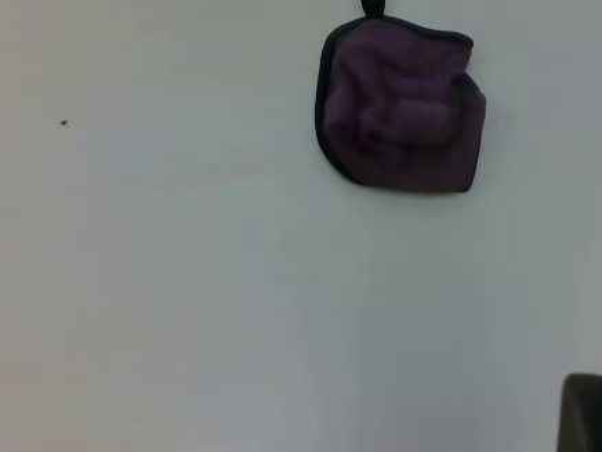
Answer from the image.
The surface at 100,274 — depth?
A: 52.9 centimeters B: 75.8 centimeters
A
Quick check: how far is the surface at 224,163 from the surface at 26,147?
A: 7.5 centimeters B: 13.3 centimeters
B
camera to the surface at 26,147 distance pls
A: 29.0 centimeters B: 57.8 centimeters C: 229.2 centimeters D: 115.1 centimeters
B
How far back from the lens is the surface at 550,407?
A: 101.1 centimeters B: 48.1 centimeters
B
